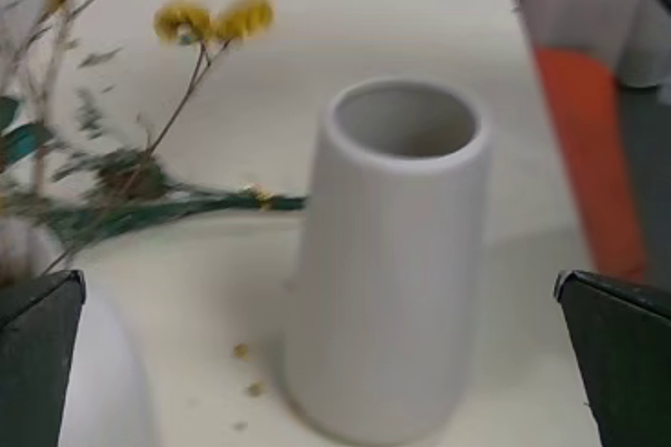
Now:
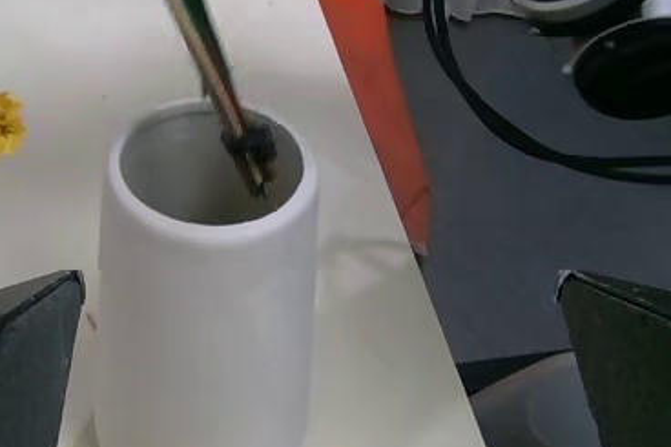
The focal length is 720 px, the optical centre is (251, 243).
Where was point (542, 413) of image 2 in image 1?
out of view
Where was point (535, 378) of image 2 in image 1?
out of view
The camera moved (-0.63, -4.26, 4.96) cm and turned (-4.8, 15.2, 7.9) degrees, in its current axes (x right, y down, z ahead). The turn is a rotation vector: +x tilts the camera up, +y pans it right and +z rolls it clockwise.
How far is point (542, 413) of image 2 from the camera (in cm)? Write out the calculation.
In image 1: out of view, so can't triangulate
Estimated depth: about 47.1 cm
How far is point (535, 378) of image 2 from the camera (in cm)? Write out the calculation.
In image 1: out of view, so can't triangulate
Estimated depth: about 49.3 cm
